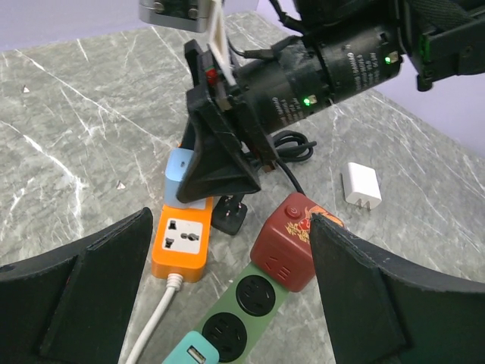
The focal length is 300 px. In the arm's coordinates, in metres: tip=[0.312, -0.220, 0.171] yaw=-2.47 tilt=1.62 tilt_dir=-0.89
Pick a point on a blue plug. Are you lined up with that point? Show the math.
Blue plug: pixel (194, 349)
Spot straight below the gripper: (189, 320)
Offset right in the image ≈ -0.002 m
Offset up in the image ≈ -0.039 m
Image right, in the arm's axes = (cos(yaw), sin(yaw)) = (cos(-2.47), sin(-2.47)) = (-0.783, -0.622)
Image up, in the arm's axes = (-sin(yaw), cos(yaw)) = (0.622, -0.783)
Move = offset right × image right + offset up × image up = -0.002 × (-0.783, -0.622) + (-0.039) × (0.622, -0.783) = (-0.023, 0.032) m
Goal = tip + move = (0.312, -0.220) + (-0.023, 0.032) = (0.289, -0.188) m
Length of the move = √((-0.023)² + 0.032²) = 0.039 m
Lined up (within 0.02 m)? 0.039 ≥ 0.02, so no
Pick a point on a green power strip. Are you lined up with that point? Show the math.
Green power strip: pixel (256, 325)
Spot straight below the gripper: (189, 320)
Offset right in the image ≈ 0.054 m
Offset up in the image ≈ -0.007 m
Image right, in the arm's axes = (cos(yaw), sin(yaw)) = (cos(-2.47), sin(-2.47)) = (-0.783, -0.622)
Image up, in the arm's axes = (-sin(yaw), cos(yaw)) = (0.622, -0.783)
Move = offset right × image right + offset up × image up = 0.054 × (-0.783, -0.622) + (-0.007) × (0.622, -0.783) = (-0.047, -0.028) m
Goal = tip + move = (0.312, -0.220) + (-0.047, -0.028) = (0.265, -0.248) m
Length of the move = √((-0.047)² + (-0.028)²) = 0.055 m
Lined up (within 0.02 m)? 0.055 ≥ 0.02, so no
